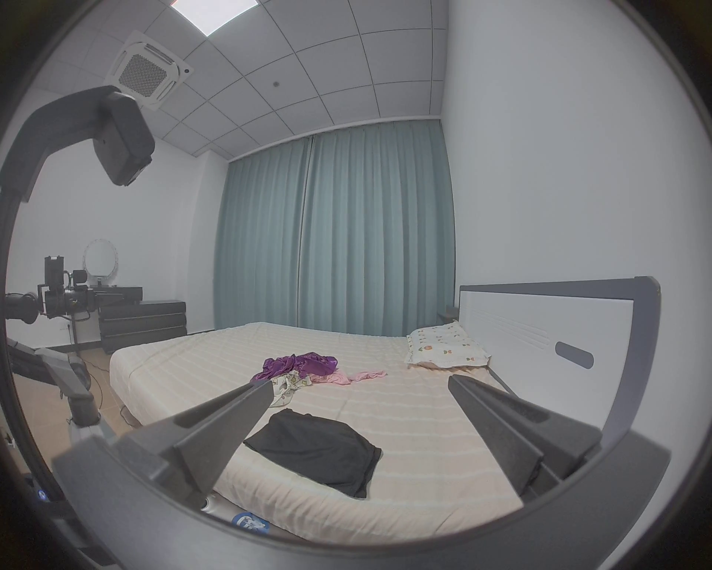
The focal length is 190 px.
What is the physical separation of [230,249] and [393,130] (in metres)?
2.74

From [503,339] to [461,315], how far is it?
2.212 ft

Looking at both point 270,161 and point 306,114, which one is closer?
point 306,114

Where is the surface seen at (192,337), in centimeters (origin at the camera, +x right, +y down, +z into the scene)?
(-122.1, 38.8, 114.7)

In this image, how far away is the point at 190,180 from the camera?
2.24 meters

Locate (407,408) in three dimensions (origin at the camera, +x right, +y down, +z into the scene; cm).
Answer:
(18.7, 43.6, 60.4)

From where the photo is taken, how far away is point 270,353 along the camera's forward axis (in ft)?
3.55

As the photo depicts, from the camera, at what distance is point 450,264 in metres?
1.80

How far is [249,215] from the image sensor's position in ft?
7.96

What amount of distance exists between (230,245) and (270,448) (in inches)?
113.02

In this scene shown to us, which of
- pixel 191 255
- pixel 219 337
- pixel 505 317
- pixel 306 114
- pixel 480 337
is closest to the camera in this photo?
pixel 505 317

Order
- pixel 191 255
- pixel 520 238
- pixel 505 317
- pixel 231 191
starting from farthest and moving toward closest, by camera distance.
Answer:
1. pixel 231 191
2. pixel 191 255
3. pixel 505 317
4. pixel 520 238

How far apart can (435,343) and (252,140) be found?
336.8 cm

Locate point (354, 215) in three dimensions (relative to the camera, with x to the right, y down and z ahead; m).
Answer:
(-0.011, -0.768, 2.048)

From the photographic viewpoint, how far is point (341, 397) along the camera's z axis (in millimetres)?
678

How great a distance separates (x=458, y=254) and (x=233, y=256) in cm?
285.3

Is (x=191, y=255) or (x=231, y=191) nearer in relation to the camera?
(x=191, y=255)

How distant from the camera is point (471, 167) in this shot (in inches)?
45.05

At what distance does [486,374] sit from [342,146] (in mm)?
2679

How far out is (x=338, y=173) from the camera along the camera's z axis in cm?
210.3

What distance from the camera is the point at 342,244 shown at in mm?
2076

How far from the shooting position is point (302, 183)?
7.275 ft

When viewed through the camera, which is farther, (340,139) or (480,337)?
(340,139)
